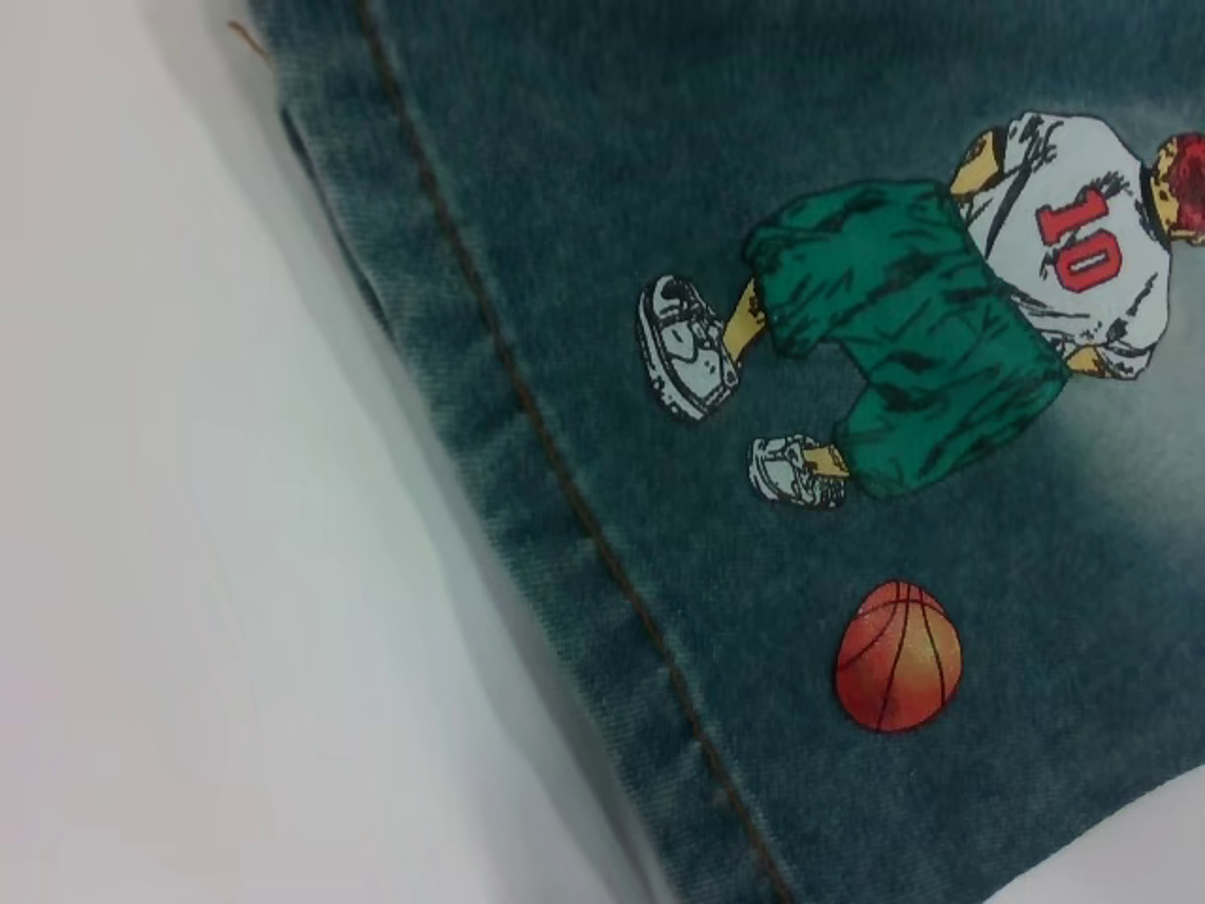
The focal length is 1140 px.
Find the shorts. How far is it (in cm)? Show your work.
Pixel: (872, 268)
Endpoints: (823, 193), (980, 456)
Span in the image = sqrt((980 - 823)^2 + (456 - 193)^2) = 306 px
True span ≈ 5.9 cm
Distance = focal length * true span / span in the image = 1140 * 5.9 / 306 = 22.0 cm
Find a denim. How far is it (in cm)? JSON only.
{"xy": [516, 159], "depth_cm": 18.8}
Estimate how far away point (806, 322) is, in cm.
21.0
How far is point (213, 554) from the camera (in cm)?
16.3
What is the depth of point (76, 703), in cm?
15.4
